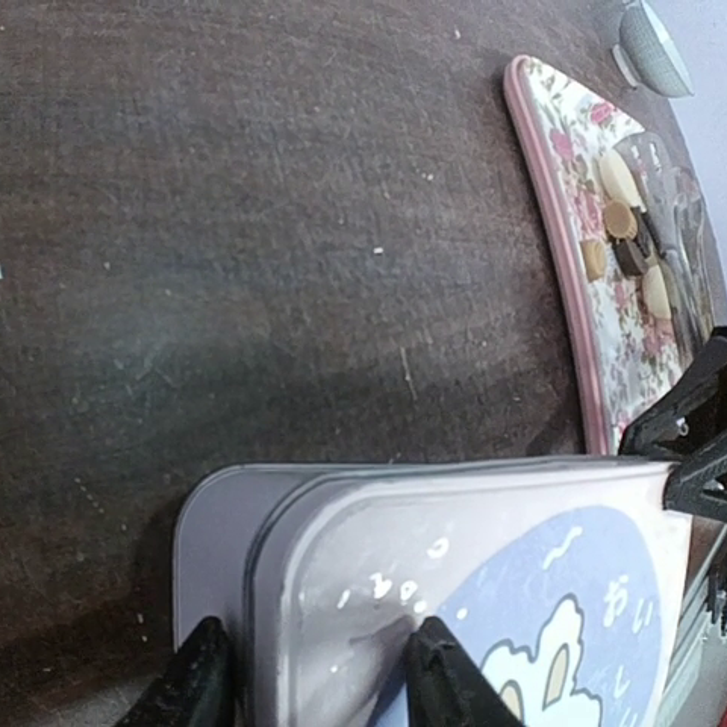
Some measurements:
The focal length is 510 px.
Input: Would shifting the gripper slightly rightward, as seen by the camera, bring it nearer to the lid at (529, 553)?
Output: yes
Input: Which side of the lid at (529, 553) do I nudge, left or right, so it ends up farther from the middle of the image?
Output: left
